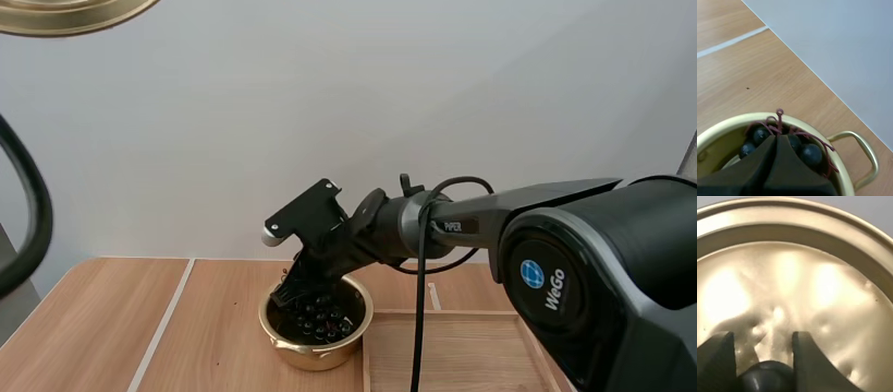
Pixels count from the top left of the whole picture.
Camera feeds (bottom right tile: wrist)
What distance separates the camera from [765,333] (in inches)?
5.71

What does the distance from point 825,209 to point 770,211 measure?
0.03 metres

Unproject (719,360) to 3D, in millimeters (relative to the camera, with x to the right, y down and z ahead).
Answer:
(-25, 22, 108)

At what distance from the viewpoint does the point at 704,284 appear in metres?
0.15

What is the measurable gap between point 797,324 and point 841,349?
0.02m

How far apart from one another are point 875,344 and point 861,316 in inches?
0.52

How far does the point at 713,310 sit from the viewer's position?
5.80 inches

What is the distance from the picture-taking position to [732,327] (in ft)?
0.48

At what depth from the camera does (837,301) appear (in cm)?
14.8

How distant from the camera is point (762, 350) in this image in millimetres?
144

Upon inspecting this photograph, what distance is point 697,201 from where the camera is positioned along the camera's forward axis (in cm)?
44.9

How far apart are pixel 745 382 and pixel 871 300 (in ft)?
0.22

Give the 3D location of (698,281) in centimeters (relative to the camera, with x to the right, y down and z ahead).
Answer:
(-4.5, -0.6, 15.0)

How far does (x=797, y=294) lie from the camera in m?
0.15
